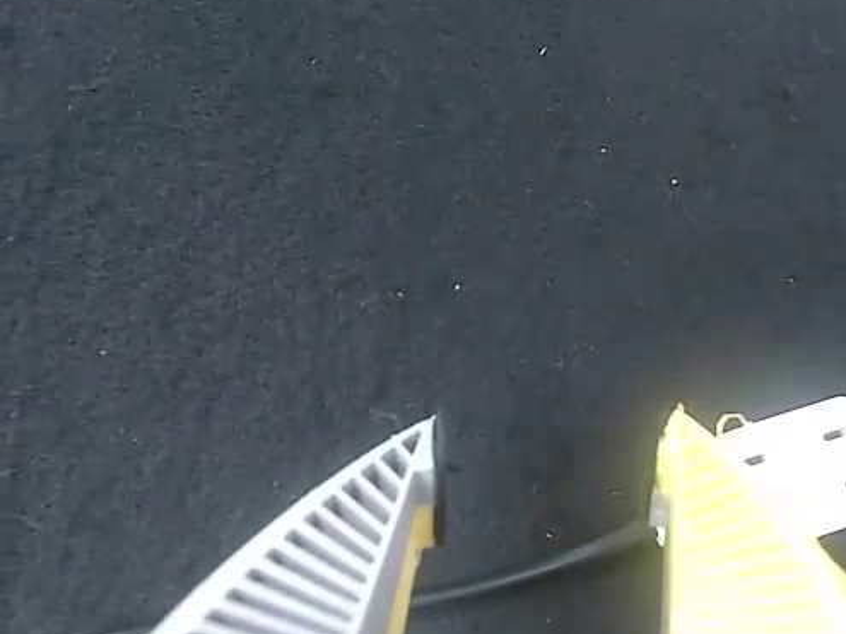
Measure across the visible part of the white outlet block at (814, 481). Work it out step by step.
Physical span ~ 2.9 cm
Edge pixels: (788, 412), (833, 532)
Apparent span = sqrt((833 - 788)**2 + (532 - 412)**2) = 128 px
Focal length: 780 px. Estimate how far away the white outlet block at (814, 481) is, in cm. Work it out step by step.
Depth = focal length * physical span / apparent span = 780 * 2.9 / 128 = 17.7 cm
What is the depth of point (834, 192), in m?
0.242
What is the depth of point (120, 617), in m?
0.169
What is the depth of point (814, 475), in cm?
18.3
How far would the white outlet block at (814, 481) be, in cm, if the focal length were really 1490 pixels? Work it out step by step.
Depth = focal length * physical span / apparent span = 1490 * 2.9 / 128 = 33.8 cm
